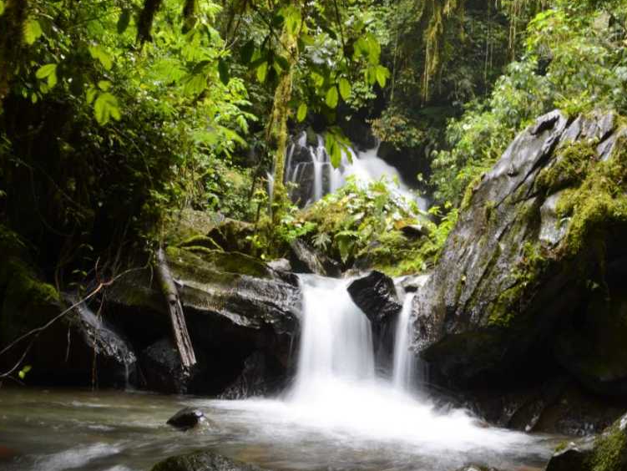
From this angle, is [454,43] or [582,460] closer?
[582,460]

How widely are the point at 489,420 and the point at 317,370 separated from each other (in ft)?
9.44

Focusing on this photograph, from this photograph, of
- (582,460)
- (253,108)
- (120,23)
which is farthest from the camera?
(253,108)

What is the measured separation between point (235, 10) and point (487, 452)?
473 centimetres

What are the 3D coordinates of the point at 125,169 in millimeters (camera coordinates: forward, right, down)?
(8433, -2753, -955)

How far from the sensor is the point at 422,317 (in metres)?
7.38

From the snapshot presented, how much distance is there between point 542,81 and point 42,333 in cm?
992

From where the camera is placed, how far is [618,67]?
976cm

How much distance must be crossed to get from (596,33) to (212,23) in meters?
7.76

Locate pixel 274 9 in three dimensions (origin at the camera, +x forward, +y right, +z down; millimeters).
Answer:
(2815, -189, -1105)

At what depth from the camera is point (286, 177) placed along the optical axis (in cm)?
1670

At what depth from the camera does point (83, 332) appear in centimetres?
775

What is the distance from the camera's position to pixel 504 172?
7.78 metres

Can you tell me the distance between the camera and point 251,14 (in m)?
2.62

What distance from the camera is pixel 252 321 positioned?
835 cm

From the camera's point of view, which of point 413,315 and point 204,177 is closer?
point 413,315

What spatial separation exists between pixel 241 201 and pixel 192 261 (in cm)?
443

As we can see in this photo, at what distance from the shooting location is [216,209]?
12503mm

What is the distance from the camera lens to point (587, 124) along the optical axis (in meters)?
7.34

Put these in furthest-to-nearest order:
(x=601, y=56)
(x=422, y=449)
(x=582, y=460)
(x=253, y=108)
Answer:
(x=253, y=108)
(x=601, y=56)
(x=422, y=449)
(x=582, y=460)

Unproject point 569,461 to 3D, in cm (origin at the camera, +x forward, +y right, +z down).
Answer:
(345, 164, 145)

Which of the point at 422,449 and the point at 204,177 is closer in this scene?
the point at 422,449

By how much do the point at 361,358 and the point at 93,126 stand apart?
206 inches
